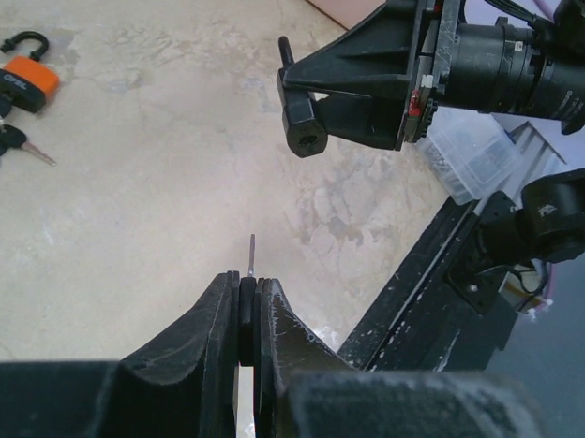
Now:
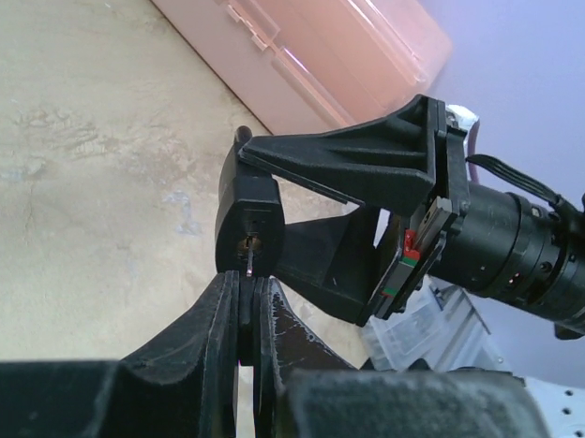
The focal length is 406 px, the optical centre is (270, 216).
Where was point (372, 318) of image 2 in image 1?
[447, 158]
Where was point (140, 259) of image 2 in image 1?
[237, 138]
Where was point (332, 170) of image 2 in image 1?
moved
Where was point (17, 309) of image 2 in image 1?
[159, 188]
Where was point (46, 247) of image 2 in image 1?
[163, 139]
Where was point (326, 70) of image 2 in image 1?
out of view
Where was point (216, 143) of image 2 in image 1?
[271, 29]
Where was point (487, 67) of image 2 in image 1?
out of view
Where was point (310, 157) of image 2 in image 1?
moved
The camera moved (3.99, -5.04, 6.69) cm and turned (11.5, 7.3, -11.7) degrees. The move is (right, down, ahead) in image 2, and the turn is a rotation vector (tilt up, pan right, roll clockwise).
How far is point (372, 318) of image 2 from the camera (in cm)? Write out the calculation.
Same point in image 1: (447, 158)
Lens distortion: small
Corrected for the turn = (447, 158) rotated by (-11.5, -7.3, 11.7) degrees = (388, 270)
Disparity in y = 270 - 318 = -48 px
Pixels from centre = 270 - 216 = 54 px
Depth = (focal length · move down - pixels from centre · move ahead) / disparity = (406 · (-5.04) - 54 · 6.69) / (-48) = (-2046.24 - 361.26) / (-48) = -2407.5 / (-48) = 50.2 cm
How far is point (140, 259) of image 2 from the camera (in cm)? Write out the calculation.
Same point in image 1: (237, 138)
Lens distortion: small
Corrected for the turn = (237, 138) rotated by (-11.5, -7.3, 11.7) degrees = (194, 209)
Disparity in x = 194 - 140 = 54 px
Pixels from centre = 194 - 270 = -76 px
Depth = (focal length · move right - pixels from centre · move ahead) / disparity = (406 · 3.99 - (-76) · 6.69) / 54 = (1619.94 - (-508.44)) / 54 = 2128.38 / 54 = 39.4 cm
